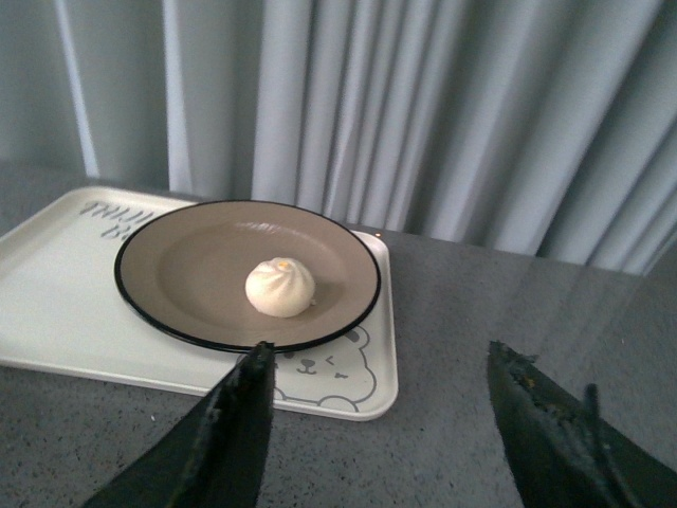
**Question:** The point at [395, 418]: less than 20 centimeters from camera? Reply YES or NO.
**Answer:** NO

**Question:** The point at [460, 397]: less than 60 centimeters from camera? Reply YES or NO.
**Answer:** YES

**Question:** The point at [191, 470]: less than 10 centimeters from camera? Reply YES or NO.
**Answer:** YES

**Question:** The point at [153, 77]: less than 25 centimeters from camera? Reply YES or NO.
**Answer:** NO

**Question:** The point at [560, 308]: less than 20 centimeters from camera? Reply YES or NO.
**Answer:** NO

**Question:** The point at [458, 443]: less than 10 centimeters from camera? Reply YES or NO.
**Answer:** NO

